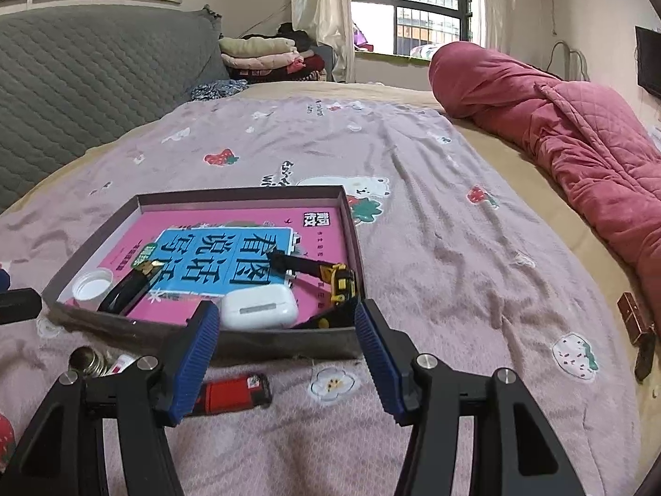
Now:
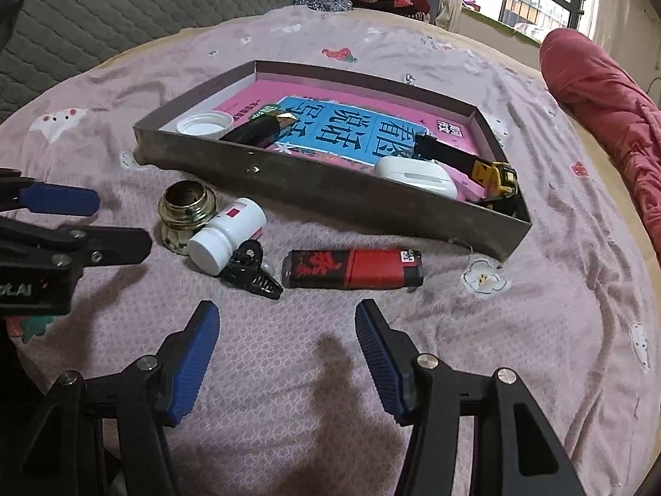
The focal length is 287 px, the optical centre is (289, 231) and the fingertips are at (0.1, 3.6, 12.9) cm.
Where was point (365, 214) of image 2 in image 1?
[216, 351]
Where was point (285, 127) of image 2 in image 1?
[155, 274]
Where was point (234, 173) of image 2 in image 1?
[115, 333]
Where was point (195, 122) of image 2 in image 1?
[87, 280]
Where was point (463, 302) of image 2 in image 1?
[309, 412]
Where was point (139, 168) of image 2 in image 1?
[51, 335]
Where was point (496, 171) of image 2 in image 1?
[333, 277]
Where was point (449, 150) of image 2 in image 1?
[297, 260]
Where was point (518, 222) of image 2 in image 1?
[350, 330]
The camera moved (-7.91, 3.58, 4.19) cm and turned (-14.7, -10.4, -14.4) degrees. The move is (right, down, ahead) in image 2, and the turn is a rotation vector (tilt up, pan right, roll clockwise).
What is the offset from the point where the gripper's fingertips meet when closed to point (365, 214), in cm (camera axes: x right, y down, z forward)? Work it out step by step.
In image 1: (216, 351)
Lens distortion: too large to triangulate
Depth by eye ~ 17.6 cm
Right of the camera ~ 4.8 cm
Down from the camera ~ -1.1 cm
From the fingertips = (right, down, depth) - fingertips = (4.8, -1.1, 17.6) - (0.1, 3.6, 12.9) = (4.7, -4.7, 4.7) cm
Is that point where the fingertips would close? no
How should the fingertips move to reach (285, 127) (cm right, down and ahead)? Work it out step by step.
In image 1: (155, 274)
Lens distortion: too large to triangulate
Depth by eye ~ 23.2 cm
Right of the camera ~ -0.3 cm
Down from the camera ~ -8.8 cm
From the fingertips = (right, down, depth) - fingertips = (-0.3, -8.8, 23.2) - (0.1, 3.6, 12.9) = (-0.4, -12.4, 10.3) cm
Is that point where the fingertips would close? no
